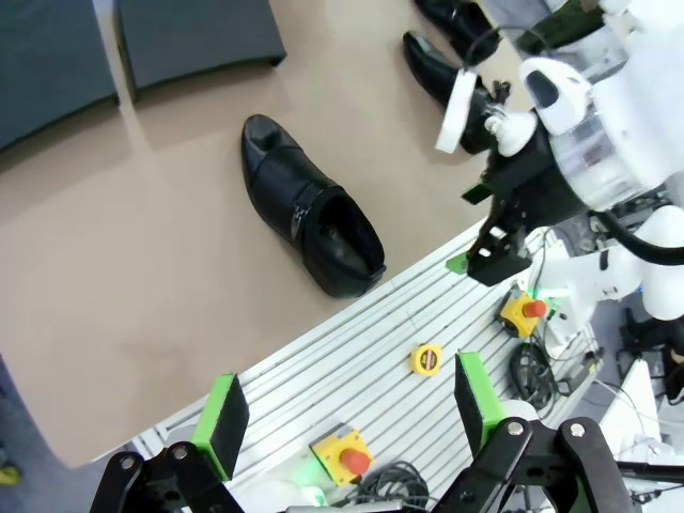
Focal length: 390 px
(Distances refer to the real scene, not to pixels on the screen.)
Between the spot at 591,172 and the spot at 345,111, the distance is 42.8 cm.
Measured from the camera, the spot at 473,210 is 65.8 cm away.
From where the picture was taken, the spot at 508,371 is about 80.5 cm away.
